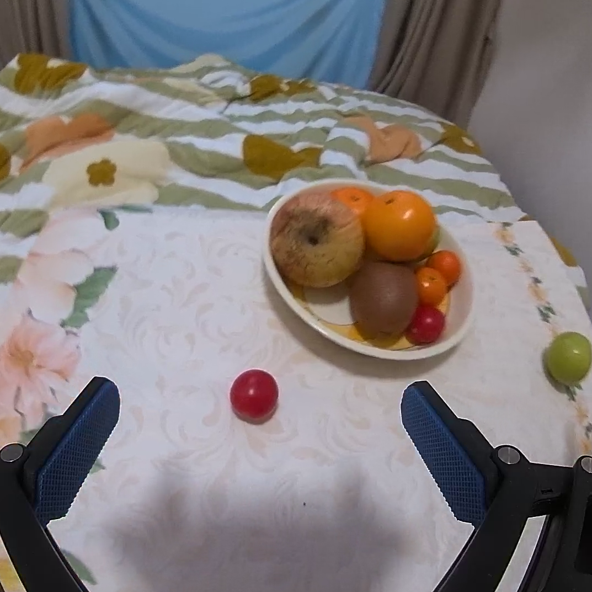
**What horizontal direction, left or right, takes the small red tomato at (253,391) to the round tomato at (446,262) in this picture? Answer in JSON.**
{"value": "right"}

**Is the small red tomato at (253,391) narrow enough to go between the gripper's fingers at their full opening of 10 mm? Answer in JSON.**
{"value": false}

**To reach the round tomato at (446,262) in this image, which way should the small red tomato at (253,391) go vertically? Answer in JSON.**
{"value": "up"}

